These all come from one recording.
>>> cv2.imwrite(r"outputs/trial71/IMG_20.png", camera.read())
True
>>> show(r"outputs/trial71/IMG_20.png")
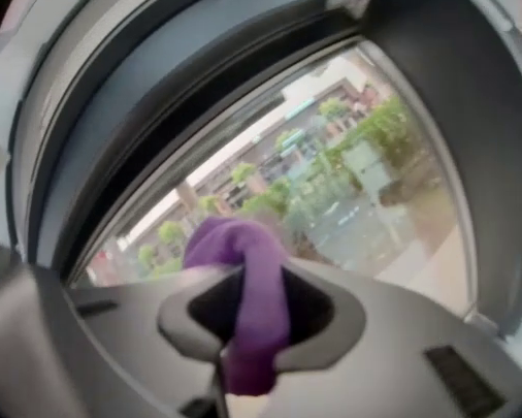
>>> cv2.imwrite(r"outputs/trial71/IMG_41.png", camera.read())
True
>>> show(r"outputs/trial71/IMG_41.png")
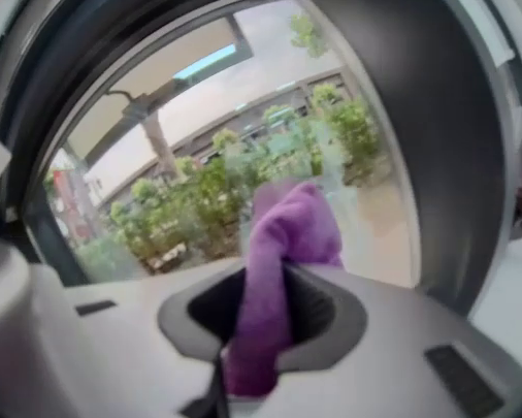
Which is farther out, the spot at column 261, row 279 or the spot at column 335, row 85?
spot at column 335, row 85
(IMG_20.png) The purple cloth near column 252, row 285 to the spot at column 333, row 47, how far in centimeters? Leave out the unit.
23.2
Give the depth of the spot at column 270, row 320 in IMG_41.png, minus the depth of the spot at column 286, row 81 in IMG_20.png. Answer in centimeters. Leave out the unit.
-4.0
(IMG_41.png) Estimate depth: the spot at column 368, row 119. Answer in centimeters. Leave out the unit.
13.6
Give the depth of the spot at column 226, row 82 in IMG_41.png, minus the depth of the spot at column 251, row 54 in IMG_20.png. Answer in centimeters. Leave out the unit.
4.6
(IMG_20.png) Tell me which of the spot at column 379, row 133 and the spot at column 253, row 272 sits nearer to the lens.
spot at column 253, row 272
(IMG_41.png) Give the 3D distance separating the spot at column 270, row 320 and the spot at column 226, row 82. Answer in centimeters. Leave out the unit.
21.5
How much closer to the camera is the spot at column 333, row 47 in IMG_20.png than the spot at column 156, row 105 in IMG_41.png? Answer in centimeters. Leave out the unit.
3.3
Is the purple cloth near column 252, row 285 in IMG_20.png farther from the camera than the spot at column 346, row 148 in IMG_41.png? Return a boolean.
False
